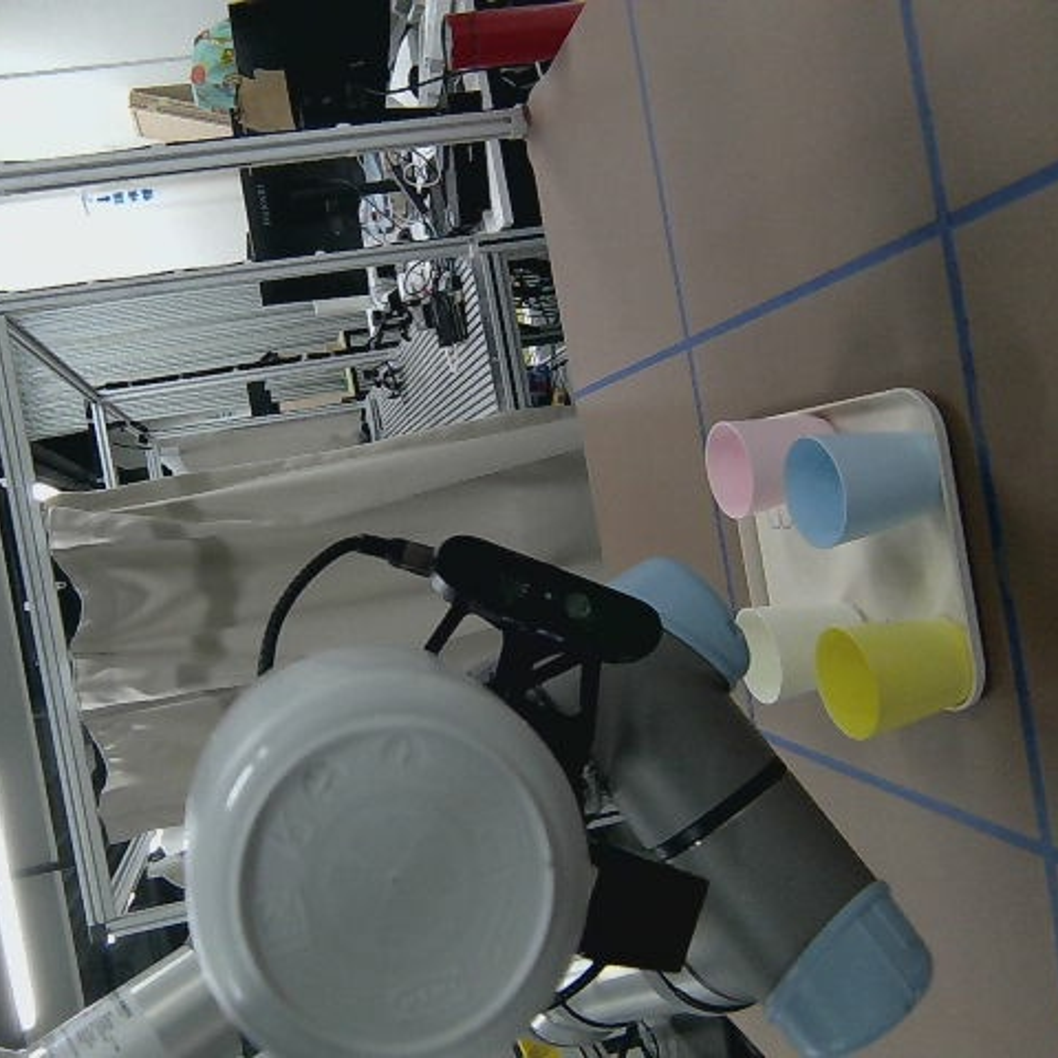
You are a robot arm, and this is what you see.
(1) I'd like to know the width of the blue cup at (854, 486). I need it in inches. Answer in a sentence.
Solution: In reality, the blue cup at (854, 486) is 2.6in wide.
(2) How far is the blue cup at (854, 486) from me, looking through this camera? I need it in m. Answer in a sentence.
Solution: Along the camera's viewing axis, the blue cup at (854, 486) is 0.640m out.
